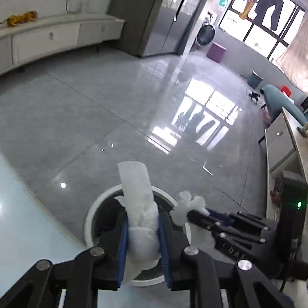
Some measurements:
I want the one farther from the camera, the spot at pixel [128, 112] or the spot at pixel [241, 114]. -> The spot at pixel [241, 114]
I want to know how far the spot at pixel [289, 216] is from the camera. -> 5 inches
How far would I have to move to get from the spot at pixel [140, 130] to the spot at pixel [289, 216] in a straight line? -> 36 inches
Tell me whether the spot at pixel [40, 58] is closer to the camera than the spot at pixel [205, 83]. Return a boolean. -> True
